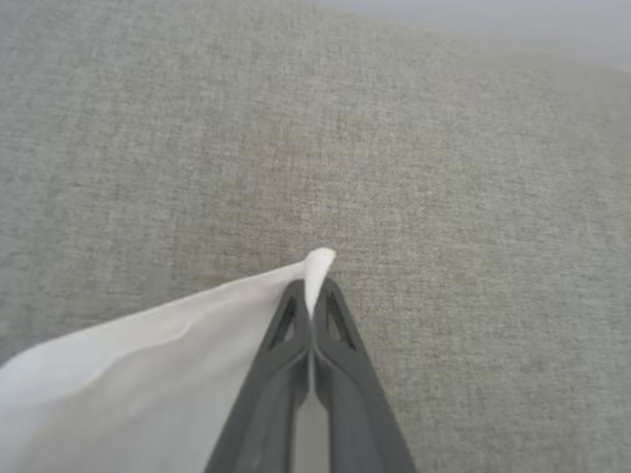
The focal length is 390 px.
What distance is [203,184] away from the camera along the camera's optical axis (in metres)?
0.095

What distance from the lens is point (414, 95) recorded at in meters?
0.121

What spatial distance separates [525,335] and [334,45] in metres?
0.099

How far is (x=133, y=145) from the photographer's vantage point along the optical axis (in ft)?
0.319

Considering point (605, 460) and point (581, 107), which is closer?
point (605, 460)

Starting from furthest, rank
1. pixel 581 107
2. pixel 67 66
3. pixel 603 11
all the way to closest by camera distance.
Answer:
1. pixel 603 11
2. pixel 581 107
3. pixel 67 66

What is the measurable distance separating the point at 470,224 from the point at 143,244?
0.081 meters

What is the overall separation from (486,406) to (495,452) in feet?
0.033

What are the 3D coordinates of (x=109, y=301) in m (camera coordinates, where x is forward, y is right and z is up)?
(0.081, -0.043, -0.014)

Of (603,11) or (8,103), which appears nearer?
(8,103)

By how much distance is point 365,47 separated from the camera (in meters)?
0.126

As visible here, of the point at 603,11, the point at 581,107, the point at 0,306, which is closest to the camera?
the point at 0,306

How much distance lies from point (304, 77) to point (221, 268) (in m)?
0.061

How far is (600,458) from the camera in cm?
8.5

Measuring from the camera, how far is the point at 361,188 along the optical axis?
10.3 cm

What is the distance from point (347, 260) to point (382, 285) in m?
0.010

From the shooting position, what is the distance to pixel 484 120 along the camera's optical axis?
0.400 feet

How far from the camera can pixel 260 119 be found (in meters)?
0.106

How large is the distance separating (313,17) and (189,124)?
5.7 centimetres

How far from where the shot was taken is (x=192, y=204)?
93 millimetres

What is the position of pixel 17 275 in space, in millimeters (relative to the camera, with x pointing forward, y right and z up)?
(80, -61, -8)

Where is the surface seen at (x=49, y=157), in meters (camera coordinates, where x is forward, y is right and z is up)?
(0.092, -0.061, 0.018)
